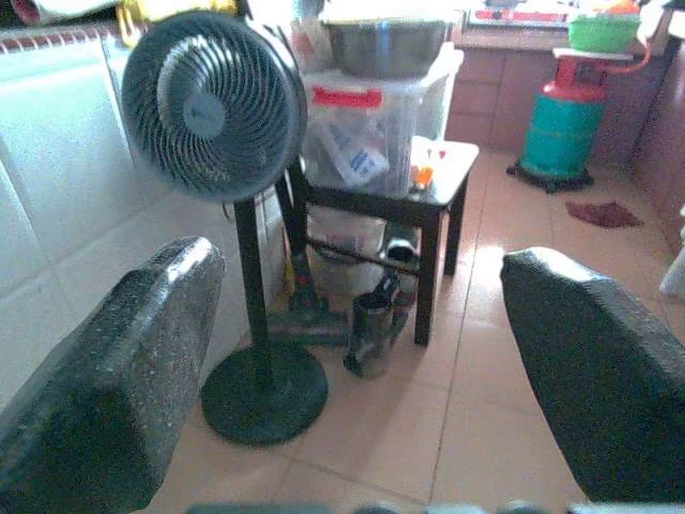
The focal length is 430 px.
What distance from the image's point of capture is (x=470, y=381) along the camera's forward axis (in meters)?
1.044

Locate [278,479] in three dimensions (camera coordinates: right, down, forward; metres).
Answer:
(-0.123, 0.449, 0.852)

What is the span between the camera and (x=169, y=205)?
2.616ft

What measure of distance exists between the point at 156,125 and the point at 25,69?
0.503ft

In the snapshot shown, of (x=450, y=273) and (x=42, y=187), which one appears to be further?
(x=450, y=273)

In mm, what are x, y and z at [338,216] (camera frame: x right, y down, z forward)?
(-6, -87, 1100)

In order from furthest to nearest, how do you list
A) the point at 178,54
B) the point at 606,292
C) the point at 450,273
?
the point at 450,273, the point at 178,54, the point at 606,292

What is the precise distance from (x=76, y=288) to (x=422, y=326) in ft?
2.520

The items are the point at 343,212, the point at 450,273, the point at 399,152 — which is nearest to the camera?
the point at 399,152

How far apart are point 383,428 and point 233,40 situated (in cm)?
79.4

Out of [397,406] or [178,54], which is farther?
[397,406]

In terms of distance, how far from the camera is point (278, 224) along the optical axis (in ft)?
4.015

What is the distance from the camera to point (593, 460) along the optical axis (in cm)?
7.2

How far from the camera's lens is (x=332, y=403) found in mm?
998

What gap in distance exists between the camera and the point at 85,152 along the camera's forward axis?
2.031 feet

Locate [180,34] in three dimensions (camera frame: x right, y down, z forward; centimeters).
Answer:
(-20.3, -27.4, 54.8)

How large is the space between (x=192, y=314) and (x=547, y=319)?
0.067 m

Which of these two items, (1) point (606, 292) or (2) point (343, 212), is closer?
(1) point (606, 292)

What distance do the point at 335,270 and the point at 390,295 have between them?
0.225m

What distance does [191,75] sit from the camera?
0.560 meters

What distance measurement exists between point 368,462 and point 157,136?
71.9 centimetres

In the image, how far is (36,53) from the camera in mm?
533

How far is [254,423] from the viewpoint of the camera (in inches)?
36.16
